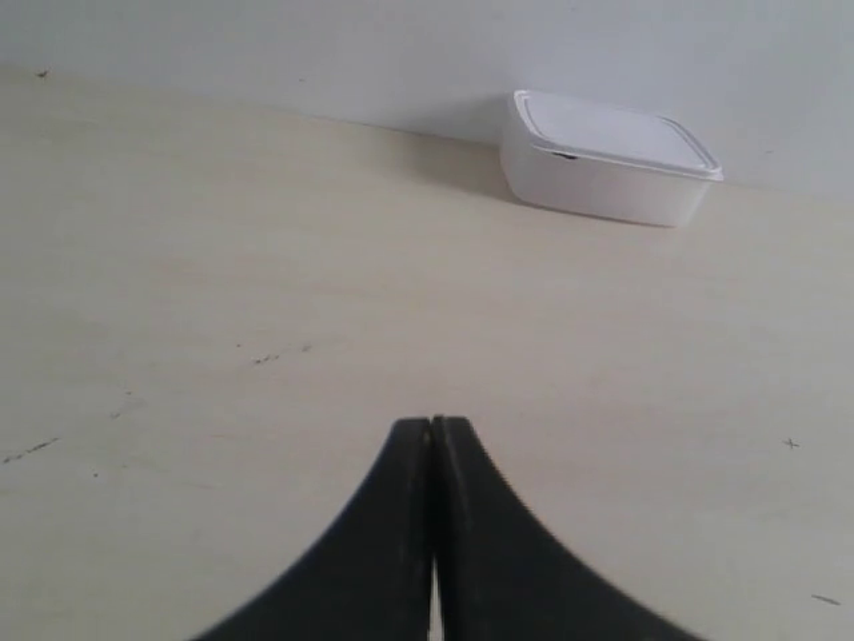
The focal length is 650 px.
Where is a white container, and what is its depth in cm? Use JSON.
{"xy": [579, 156], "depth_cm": 55.5}
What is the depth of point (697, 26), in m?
0.620
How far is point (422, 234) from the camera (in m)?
0.516
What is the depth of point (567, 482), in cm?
34.3
